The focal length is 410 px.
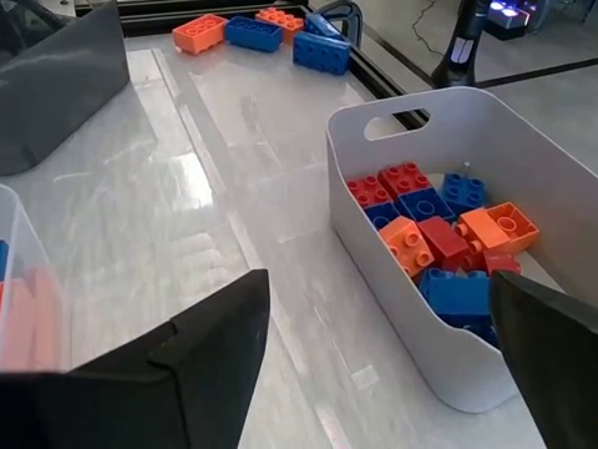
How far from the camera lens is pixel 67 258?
11.31 inches

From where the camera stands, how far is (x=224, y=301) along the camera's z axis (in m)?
0.09

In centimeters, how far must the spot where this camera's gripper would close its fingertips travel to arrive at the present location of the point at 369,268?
15.2

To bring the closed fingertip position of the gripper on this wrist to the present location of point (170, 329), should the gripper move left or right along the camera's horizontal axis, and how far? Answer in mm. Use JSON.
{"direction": "left", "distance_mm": 44}

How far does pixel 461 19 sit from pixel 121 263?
223.9 centimetres

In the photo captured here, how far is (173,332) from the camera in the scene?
0.07 metres

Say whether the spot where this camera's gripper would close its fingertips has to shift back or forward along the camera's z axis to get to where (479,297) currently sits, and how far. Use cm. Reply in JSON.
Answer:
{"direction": "forward", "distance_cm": 9.0}

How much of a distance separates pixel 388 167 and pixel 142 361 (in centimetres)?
27.7

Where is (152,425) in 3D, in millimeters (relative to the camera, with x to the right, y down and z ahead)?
(-19, 27, 56)

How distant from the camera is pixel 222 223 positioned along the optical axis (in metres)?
0.31

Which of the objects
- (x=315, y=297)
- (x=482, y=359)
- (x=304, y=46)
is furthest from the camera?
(x=304, y=46)

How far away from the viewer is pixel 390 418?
21.4 cm

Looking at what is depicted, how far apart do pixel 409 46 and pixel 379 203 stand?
2.52m

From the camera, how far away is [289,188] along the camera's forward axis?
337 mm

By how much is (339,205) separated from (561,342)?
20.7 cm

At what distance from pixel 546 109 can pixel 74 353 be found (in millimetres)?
2365

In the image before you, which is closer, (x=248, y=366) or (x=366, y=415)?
(x=248, y=366)

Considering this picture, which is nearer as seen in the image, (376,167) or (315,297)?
(315,297)

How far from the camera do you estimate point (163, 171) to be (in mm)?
350

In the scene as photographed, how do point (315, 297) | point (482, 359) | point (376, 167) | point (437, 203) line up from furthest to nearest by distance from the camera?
point (376, 167) → point (437, 203) → point (315, 297) → point (482, 359)

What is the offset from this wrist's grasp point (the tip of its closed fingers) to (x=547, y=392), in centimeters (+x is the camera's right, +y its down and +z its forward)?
(2.9, 1.6, -3.1)

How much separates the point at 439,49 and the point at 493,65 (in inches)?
13.80

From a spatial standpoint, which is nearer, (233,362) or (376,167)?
(233,362)

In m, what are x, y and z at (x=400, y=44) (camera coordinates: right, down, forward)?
(0.641, -1.129, 2.470)

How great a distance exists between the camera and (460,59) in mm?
2085

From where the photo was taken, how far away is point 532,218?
0.28 m

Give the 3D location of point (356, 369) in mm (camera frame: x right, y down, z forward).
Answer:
(34, 84, 233)
